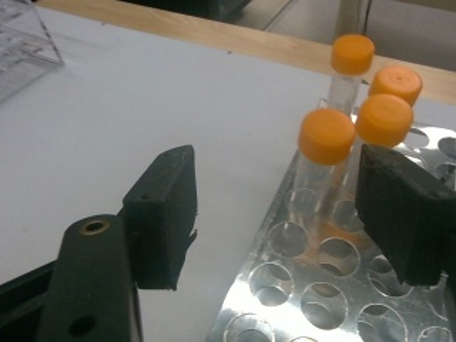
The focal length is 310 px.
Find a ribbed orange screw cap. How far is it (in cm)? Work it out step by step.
Pixel: (386, 116)
Edges: (360, 114), (409, 126)
Apparent size = sqrt((409 - 360)^2 + (126 - 114)^2) = 50 px
Real size ≈ 1.9 cm
Depth = focal length * real size / apparent size = 310 * 1.9 / 50 = 11.8 cm
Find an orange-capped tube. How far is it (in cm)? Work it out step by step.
Pixel: (396, 81)
Edges: (374, 77), (421, 89)
Apparent size = sqrt((421 - 374)^2 + (89 - 77)^2) = 49 px
Real size ≈ 2.1 cm
Depth = focal length * real size / apparent size = 310 * 2.1 / 49 = 13.3 cm
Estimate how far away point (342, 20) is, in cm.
148.6
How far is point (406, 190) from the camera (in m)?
0.076
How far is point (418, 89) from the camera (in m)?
0.136
